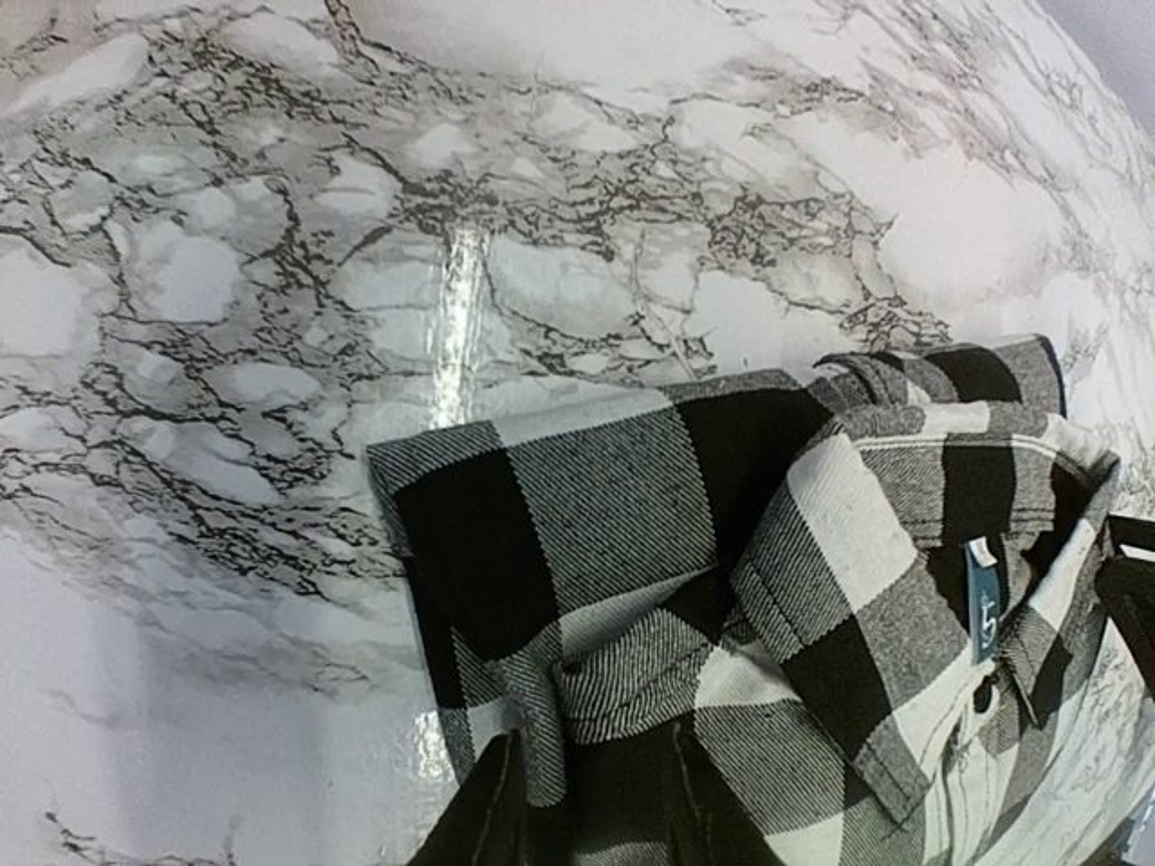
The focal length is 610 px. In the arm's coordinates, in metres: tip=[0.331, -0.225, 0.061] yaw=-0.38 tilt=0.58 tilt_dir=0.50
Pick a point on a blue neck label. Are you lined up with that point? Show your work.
Blue neck label: at (984, 594)
Where the gripper would land: (535, 693)
Offset right in the picture: about 0.120 m
Offset up in the picture: about 0.009 m
Picture right, in the arm's axes = (cos(yaw), sin(yaw)) = (cos(-0.38), sin(-0.38)) = (0.929, -0.371)
Picture up, in the arm's axes = (-sin(yaw), cos(yaw)) = (0.371, 0.929)
Move = offset right * picture right + offset up * picture up = 0.120 * (0.929, -0.371) + 0.009 * (0.371, 0.929) = (0.115, -0.036) m
New position = tip + move = (0.331, -0.225) + (0.115, -0.036) = (0.446, -0.261) m
Length of the move = sqrt(0.115^2 + (-0.036)^2) = 0.121 m
Lined up (within 0.02 m)? 0.121 >= 0.02, so no
